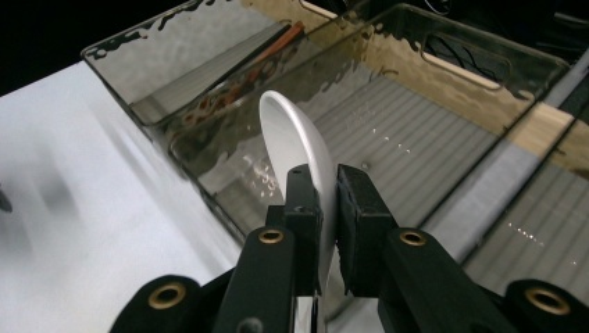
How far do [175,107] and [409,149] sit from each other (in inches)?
10.15

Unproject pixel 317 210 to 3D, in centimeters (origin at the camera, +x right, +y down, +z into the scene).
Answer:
(0.6, 1.1, 7.6)

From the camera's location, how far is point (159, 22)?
0.328 meters

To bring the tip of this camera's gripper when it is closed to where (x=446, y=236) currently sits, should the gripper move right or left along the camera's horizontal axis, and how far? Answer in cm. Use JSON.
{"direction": "right", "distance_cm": 10.7}

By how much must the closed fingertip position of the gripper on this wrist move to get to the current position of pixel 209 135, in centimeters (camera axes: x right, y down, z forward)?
(-7.3, -3.0, 11.6)

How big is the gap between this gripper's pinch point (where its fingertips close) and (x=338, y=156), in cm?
17.5

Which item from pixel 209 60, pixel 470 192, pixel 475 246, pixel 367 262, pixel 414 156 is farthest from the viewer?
pixel 209 60

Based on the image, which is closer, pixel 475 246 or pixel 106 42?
pixel 475 246

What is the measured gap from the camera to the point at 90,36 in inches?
18.32

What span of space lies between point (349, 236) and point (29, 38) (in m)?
0.562

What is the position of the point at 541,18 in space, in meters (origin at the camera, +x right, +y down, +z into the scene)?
(0.942, -0.565, 1.146)

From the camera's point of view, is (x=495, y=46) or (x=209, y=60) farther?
(x=209, y=60)

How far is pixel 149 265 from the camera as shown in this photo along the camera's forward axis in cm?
23.9

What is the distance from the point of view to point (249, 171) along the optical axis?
283 mm

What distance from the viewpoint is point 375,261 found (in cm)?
7.4

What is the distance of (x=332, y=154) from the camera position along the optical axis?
0.936ft

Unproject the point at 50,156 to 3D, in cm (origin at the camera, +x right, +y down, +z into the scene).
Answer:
(-26.2, -1.1, 32.3)

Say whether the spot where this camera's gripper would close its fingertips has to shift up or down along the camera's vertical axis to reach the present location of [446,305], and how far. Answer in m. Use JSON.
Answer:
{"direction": "down", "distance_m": 0.017}

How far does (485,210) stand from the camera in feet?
0.781

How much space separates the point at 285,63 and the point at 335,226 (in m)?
0.217

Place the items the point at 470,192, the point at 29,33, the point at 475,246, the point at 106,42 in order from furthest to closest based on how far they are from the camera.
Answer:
1. the point at 29,33
2. the point at 106,42
3. the point at 470,192
4. the point at 475,246

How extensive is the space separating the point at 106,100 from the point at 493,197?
0.427 metres

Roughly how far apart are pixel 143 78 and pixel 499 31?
1.607 metres

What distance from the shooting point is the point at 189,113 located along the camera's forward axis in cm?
23.5

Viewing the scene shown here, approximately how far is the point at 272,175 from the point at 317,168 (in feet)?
0.613

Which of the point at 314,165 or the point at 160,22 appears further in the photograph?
the point at 160,22

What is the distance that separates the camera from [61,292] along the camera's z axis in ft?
0.768
